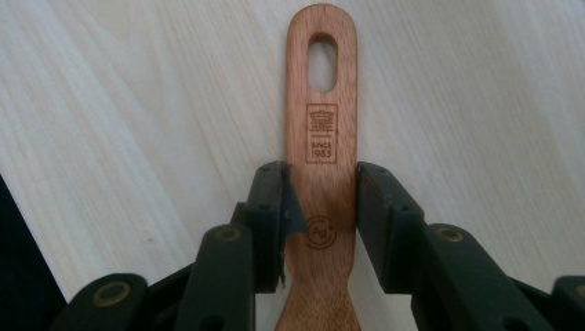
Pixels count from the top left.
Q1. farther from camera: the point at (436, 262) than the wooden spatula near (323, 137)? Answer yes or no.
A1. no

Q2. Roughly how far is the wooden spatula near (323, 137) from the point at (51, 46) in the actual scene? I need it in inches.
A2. 4.0

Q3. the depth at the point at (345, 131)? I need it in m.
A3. 0.090

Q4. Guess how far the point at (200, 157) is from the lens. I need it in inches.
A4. 4.4

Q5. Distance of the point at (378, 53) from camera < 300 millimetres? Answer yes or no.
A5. yes

